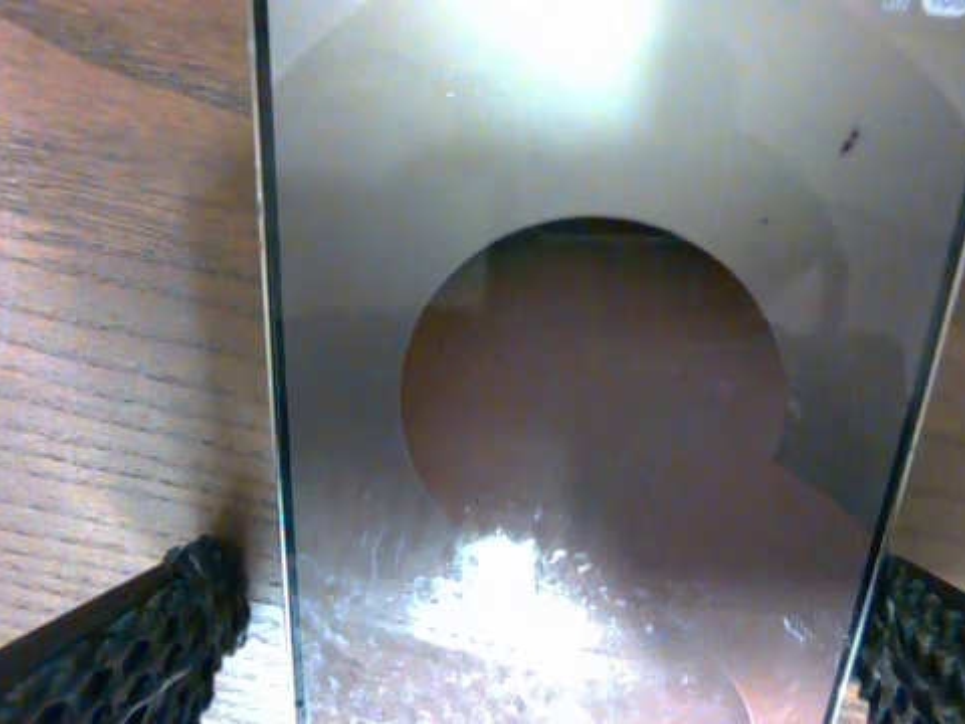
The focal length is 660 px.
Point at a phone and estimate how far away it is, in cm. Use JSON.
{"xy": [620, 202], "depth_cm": 7.5}
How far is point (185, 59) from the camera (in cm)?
7.4
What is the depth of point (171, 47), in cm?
7.4
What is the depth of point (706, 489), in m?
0.09
